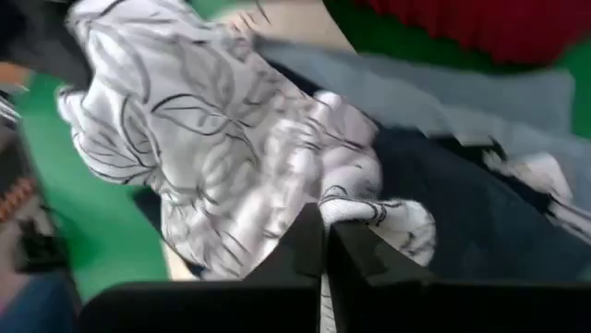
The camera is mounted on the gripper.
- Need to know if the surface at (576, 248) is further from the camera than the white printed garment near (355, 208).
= Yep.
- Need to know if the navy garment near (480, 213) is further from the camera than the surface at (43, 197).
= Nope.
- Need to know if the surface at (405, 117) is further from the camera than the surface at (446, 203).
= Yep.
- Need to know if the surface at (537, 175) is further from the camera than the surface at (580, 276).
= Yep.
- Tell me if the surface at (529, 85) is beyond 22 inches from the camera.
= Nope.
